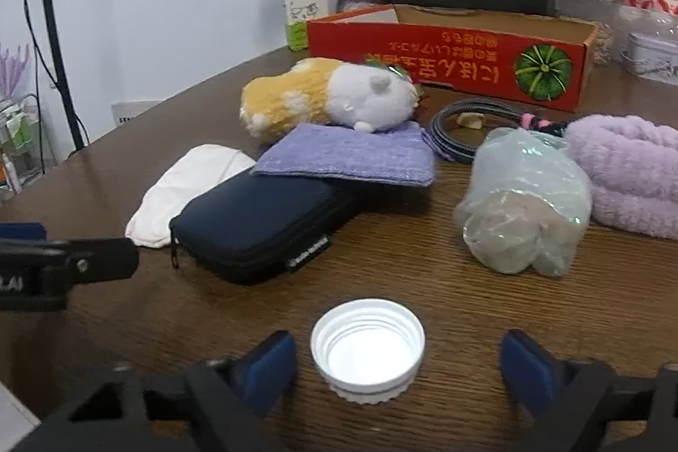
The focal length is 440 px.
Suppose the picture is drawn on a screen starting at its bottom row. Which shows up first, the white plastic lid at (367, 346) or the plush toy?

the white plastic lid

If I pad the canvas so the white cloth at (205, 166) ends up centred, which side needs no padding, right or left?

right

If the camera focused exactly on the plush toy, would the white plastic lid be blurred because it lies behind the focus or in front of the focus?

in front of the focus

